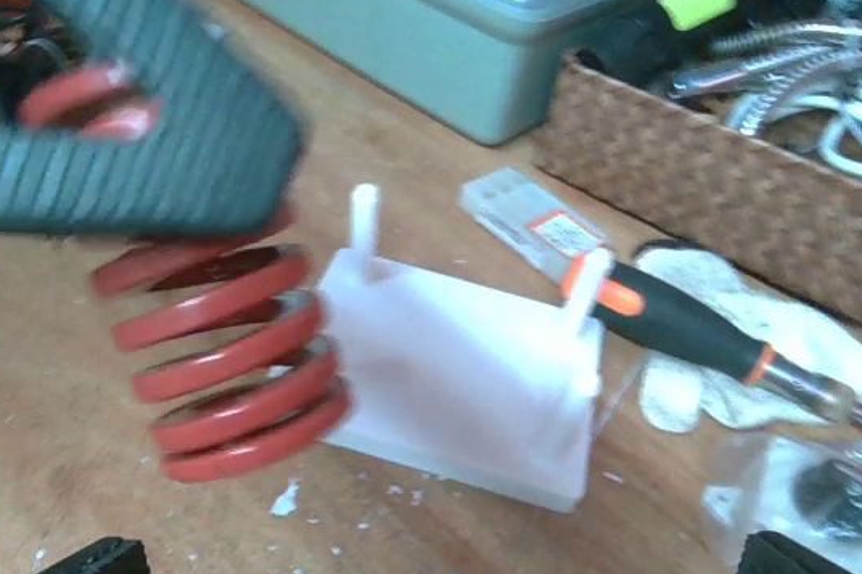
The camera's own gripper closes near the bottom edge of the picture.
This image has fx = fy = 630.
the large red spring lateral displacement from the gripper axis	2.6 cm to the left.
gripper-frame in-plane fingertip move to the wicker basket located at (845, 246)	23.9 cm to the right, 4.0 cm down.
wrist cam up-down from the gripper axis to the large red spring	2.9 cm up.
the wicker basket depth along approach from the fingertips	29.4 cm.
